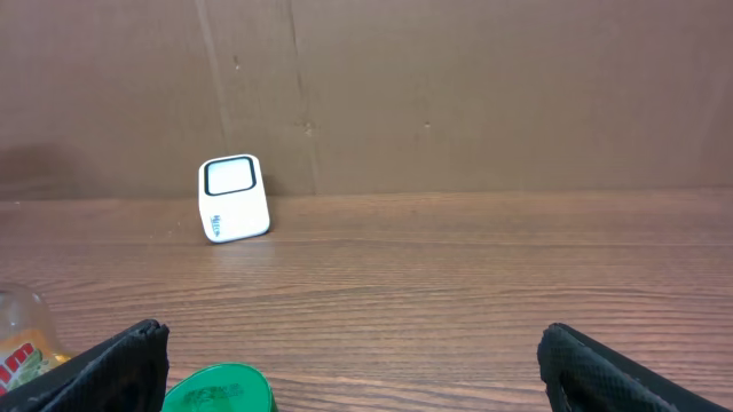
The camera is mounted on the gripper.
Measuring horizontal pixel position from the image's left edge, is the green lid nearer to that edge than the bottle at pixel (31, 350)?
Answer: No
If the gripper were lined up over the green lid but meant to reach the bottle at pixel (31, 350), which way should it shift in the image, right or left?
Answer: Left
